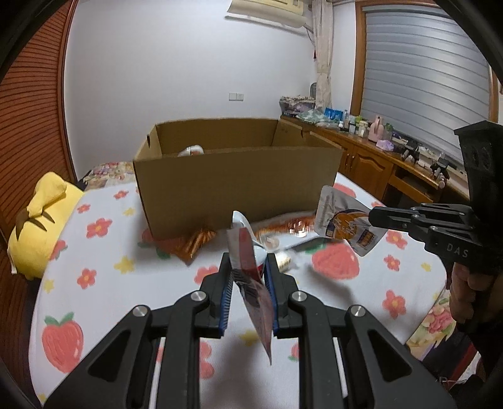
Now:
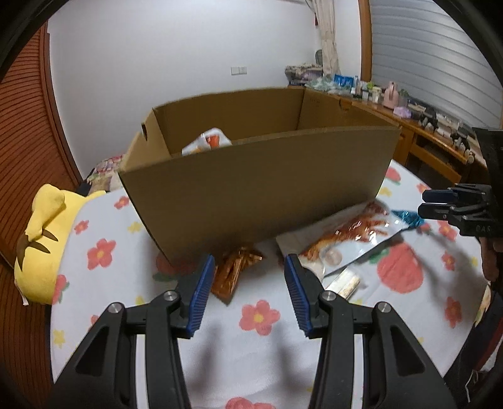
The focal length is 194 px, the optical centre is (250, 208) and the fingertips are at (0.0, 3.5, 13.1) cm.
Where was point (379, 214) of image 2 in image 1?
[318, 218]
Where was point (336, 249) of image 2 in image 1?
[275, 237]
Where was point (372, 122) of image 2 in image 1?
[319, 145]
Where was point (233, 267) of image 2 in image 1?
[195, 239]
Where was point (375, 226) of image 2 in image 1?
[312, 225]
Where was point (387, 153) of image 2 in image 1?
[330, 170]
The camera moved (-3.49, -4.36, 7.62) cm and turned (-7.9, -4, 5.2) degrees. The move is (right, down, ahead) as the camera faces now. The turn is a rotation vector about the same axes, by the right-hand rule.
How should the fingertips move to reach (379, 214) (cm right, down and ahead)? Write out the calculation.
Match in image 1: (318, 218)
Lens distortion: too large to triangulate
Depth: about 21.2 cm
Right of the camera: about 16.9 cm
Down from the camera: about 0.8 cm
Offset = (right, down, depth) - fingertips = (16.9, 0.8, 21.2) - (0.0, 3.5, 13.1) = (16.9, -2.7, 8.1) cm
Between the fingers? no
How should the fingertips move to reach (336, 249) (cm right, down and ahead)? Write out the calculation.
Match in image 1: (275, 237)
Lens distortion: too large to triangulate
Depth: about 18.4 cm
Right of the camera: about 9.0 cm
Down from the camera: about 4.2 cm
Offset = (right, down, depth) - fingertips = (9.0, 4.2, 18.4) - (0.0, 3.5, 13.1) = (9.0, 0.7, 5.3) cm
Between the fingers? no
